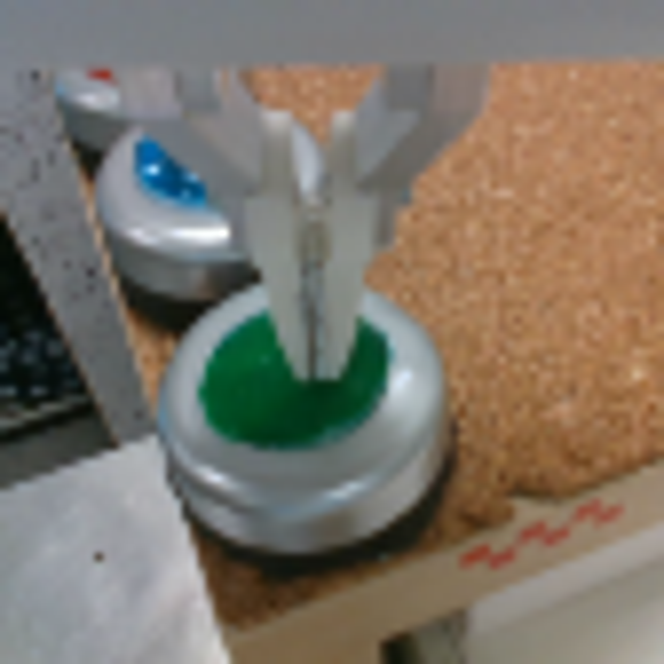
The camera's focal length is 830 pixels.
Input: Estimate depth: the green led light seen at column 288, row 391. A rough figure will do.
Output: 18 cm
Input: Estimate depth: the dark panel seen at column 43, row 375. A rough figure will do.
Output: 122 cm
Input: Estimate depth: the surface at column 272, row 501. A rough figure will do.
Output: 17 cm
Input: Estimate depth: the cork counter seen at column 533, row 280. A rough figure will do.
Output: 24 cm
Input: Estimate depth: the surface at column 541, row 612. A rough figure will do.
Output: 27 cm
